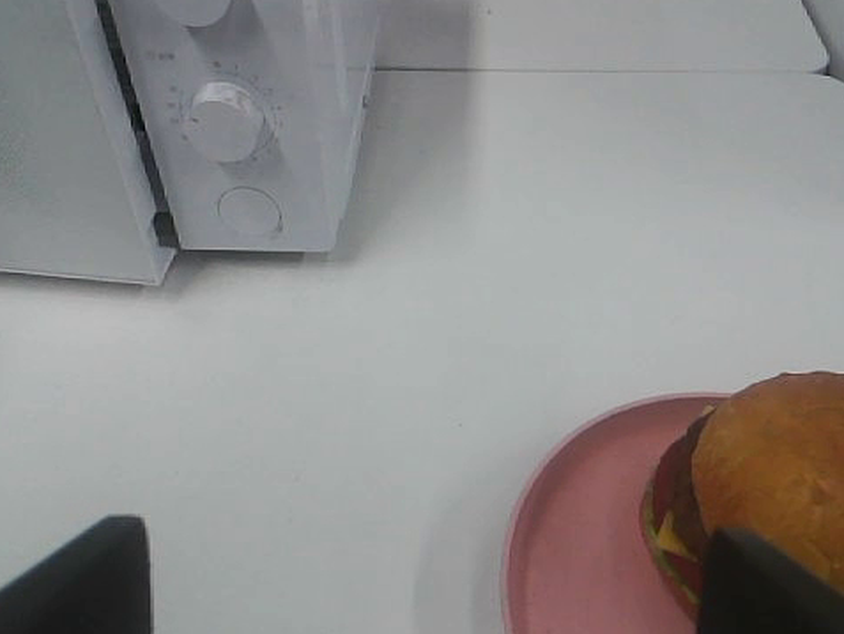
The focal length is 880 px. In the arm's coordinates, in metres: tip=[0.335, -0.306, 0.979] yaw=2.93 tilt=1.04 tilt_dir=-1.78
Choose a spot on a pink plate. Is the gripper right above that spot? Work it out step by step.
Pink plate: at (593, 617)
Spot straight below the gripper: below the picture
Error right in the picture ≈ 0.067 m
Error up in the picture ≈ 0.089 m
Picture right, in the arm's axes = (cos(yaw), sin(yaw)) = (cos(2.93), sin(2.93)) = (-0.978, 0.210)
Picture up, in the arm's axes = (-sin(yaw), cos(yaw)) = (-0.210, -0.978)
Move = error right × picture right + error up × picture up = 0.067 × (-0.978, 0.210) + 0.089 × (-0.210, -0.978) = (-0.084, -0.073) m
New position = tip + move = (0.335, -0.306) + (-0.084, -0.073) = (0.251, -0.379) m
Length of the move = √((-0.084)² + (-0.073)²) = 0.111 m
Lined up (within 0.02 m)? 0.111 ≥ 0.02, so no
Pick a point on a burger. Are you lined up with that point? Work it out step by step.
Burger: at (832, 484)
Spot straight below the gripper: below the picture
Error right in the picture ≈ 0.134 m
Error up in the picture ≈ 0.098 m
Picture right, in the arm's axes = (cos(yaw), sin(yaw)) = (cos(2.93), sin(2.93)) = (-0.978, 0.210)
Picture up, in the arm's axes = (-sin(yaw), cos(yaw)) = (-0.210, -0.978)
Move = error right × picture right + error up × picture up = 0.134 × (-0.978, 0.210) + 0.098 × (-0.210, -0.978) = (-0.152, -0.068) m
New position = tip + move = (0.335, -0.306) + (-0.152, -0.068) = (0.183, -0.374) m
Length of the move = √((-0.152)² + (-0.068)²) = 0.167 m
Lined up (within 0.02 m)? 0.167 ≥ 0.02, so no
